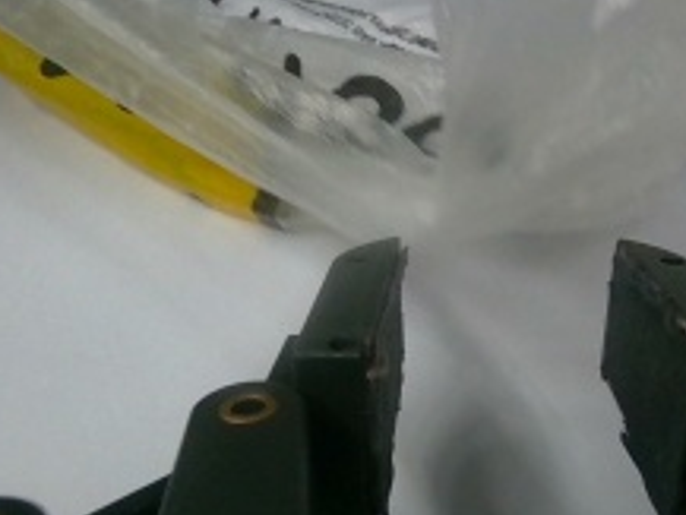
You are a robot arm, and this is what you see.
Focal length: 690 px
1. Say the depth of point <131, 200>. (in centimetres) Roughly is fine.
19 centimetres
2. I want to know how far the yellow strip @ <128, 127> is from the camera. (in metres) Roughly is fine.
0.19 metres
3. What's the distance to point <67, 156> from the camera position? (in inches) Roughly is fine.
8 inches
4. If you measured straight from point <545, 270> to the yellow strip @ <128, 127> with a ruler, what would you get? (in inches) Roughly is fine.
4 inches
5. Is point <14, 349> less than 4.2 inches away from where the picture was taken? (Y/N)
N
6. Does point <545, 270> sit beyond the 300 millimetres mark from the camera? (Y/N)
N
